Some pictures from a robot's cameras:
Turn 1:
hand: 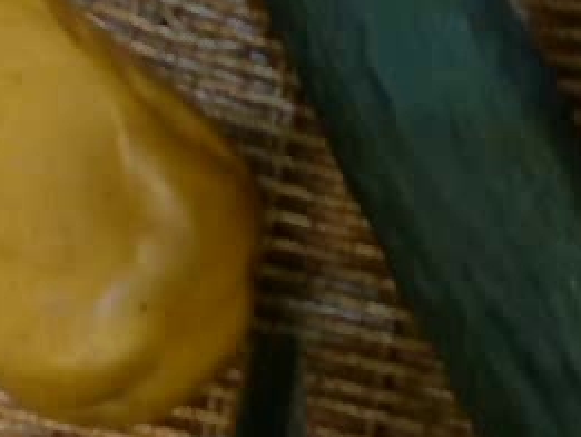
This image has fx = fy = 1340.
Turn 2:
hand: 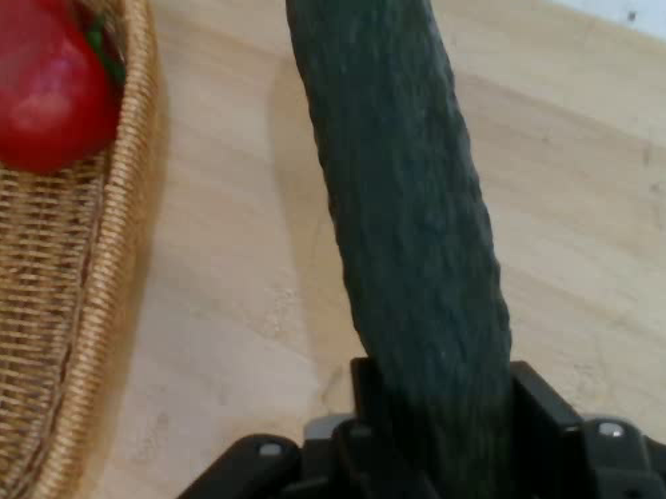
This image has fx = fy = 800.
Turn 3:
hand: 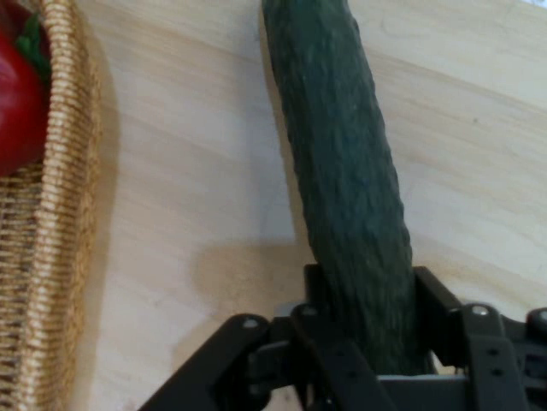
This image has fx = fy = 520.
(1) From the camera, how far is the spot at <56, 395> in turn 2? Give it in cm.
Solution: 34.4 centimeters
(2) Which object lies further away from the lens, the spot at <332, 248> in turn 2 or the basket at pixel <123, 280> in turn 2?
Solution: The spot at <332, 248> in turn 2
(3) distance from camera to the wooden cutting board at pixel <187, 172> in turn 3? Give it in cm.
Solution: 25.4 centimeters
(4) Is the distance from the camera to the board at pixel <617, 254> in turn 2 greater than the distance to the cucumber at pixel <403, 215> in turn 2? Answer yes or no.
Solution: Yes
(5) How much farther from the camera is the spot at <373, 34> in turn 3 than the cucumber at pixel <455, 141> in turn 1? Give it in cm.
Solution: 4.4 centimeters
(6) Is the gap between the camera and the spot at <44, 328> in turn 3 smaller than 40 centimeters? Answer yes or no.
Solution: Yes
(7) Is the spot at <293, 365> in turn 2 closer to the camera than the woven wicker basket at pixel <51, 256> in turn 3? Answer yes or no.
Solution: No
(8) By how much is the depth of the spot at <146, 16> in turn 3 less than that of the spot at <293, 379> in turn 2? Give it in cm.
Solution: 7.2 centimeters
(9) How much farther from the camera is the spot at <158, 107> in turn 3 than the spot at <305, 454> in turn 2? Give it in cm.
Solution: 11.9 centimeters
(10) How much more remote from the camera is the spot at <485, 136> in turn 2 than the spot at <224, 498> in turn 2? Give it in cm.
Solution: 24.2 centimeters
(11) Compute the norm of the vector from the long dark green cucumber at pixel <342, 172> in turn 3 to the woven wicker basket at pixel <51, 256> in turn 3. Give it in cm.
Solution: 10.0 centimeters
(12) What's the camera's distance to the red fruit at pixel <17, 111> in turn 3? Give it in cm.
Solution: 19.8 centimeters
